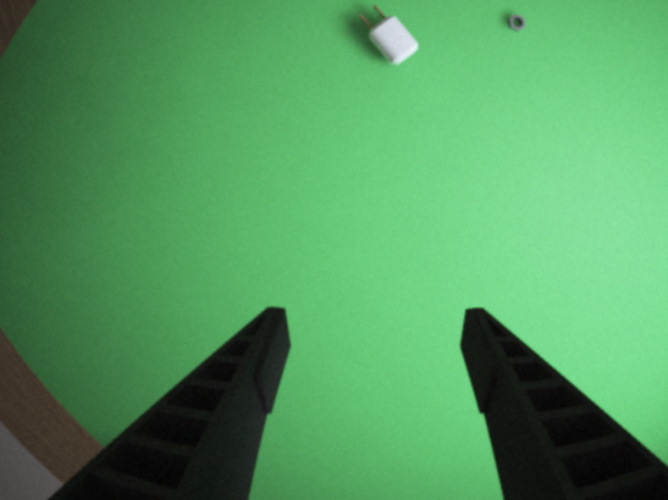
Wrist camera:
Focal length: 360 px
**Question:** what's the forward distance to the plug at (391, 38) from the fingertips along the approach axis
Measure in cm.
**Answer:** Approximately 19 centimetres.

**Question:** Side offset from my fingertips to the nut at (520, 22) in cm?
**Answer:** About 12 centimetres right.

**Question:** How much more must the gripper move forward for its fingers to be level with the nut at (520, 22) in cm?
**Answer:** Estimated 21 centimetres.

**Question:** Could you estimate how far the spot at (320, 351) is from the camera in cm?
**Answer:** Roughly 37 centimetres from the viewpoint.

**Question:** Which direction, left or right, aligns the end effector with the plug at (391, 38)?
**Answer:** My answer: right.

